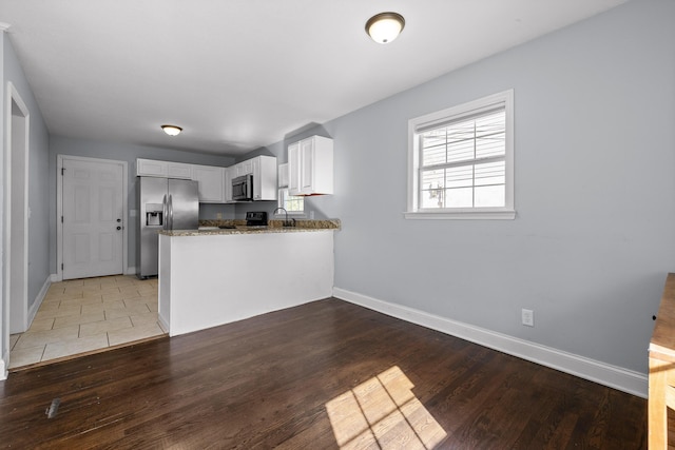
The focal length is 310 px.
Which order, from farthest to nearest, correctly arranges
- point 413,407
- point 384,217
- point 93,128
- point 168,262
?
point 93,128
point 384,217
point 168,262
point 413,407

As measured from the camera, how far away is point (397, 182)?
10.9 ft

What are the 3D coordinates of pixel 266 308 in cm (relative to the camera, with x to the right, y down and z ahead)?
(-78, 91, 343)

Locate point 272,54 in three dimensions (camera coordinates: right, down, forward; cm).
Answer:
(-53, -140, 255)

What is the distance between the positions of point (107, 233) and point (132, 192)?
833 mm

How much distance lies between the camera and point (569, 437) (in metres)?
1.52

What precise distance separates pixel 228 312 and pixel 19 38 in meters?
2.70

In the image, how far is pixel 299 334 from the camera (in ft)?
9.29

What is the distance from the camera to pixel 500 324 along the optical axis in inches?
99.1

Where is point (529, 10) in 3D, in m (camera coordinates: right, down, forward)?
(1.24, -1.39, 2.01)

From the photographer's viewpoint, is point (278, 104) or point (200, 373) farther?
point (278, 104)

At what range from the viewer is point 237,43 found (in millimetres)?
2393

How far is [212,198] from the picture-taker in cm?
633

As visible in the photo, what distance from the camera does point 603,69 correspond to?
202 centimetres

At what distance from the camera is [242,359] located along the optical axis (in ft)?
7.68

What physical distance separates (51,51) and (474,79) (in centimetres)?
346

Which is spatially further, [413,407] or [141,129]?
[141,129]

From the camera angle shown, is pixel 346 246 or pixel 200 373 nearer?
pixel 200 373

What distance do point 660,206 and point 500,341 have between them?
54.2 inches

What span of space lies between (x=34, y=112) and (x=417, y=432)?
4.76 m

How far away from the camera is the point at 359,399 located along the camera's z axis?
184cm

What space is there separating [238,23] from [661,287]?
123 inches

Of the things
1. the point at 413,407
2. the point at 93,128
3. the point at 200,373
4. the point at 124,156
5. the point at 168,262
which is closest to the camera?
the point at 413,407
